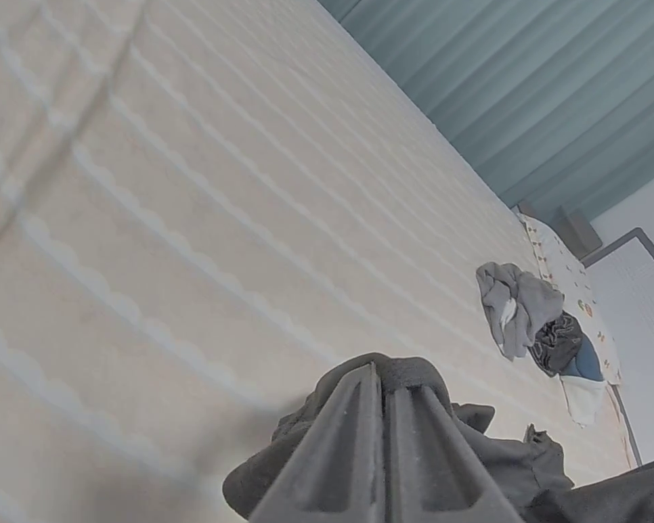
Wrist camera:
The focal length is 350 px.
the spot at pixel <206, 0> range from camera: 20.6 inches
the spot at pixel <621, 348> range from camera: 42.3 inches
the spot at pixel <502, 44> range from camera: 48.1 inches
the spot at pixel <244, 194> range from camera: 14.9 inches
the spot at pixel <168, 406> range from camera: 9.1 inches
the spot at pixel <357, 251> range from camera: 18.5 inches
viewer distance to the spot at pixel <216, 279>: 12.2 inches
